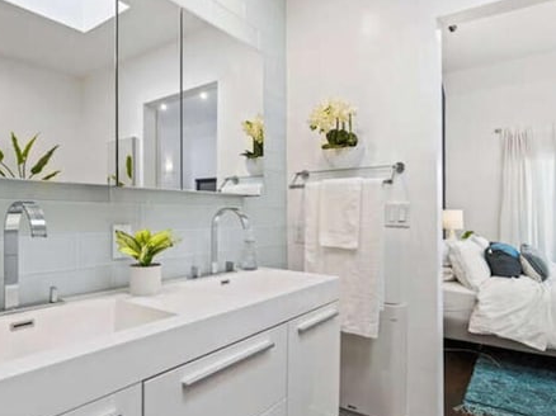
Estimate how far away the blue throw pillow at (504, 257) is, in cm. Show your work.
Endpoints: (484, 258), (520, 259)
Actual size ≈ 28.9 cm
Size in pixels = √((520 - 484)² + (259 - 258)²) = 36 px
Focal length ≈ 380 px
Depth = focal length × actual size / size in pixels = 380 × 28.9 / 36 = 305.1 cm
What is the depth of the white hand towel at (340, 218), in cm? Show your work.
Endpoints: (342, 178), (339, 249)
Actual size ≈ 34.0 cm
Size in pixels = √((342 - 339)² + (249 - 178)²) = 71 px
Depth = focal length × actual size / size in pixels = 380 × 34.0 / 71 = 182.0 cm
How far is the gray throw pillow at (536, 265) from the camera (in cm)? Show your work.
Endpoints: (526, 244), (541, 281)
Actual size ≈ 31.9 cm
Size in pixels = √((541 - 526)² + (281 - 244)²) = 40 px
Depth = focal length × actual size / size in pixels = 380 × 31.9 / 40 = 303.1 cm
